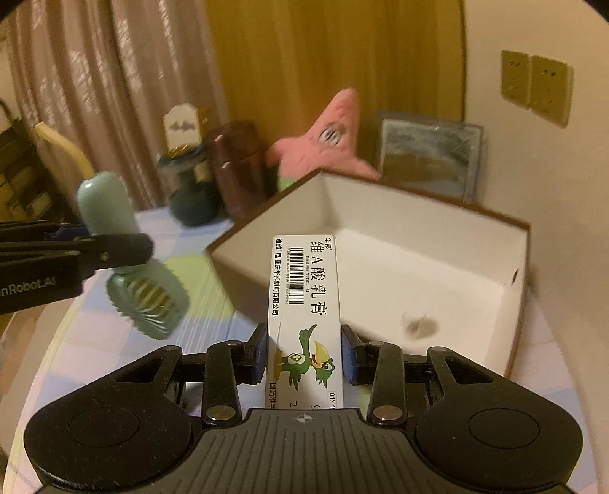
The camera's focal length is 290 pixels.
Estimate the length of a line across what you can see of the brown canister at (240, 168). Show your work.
Physical span ≈ 9.9 cm
Endpoints: (215, 178), (264, 160)
Apparent span = sqrt((264 - 215)^2 + (178 - 160)^2) = 52 px
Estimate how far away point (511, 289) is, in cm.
29.0
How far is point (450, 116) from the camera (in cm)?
49.0
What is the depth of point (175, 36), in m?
0.935
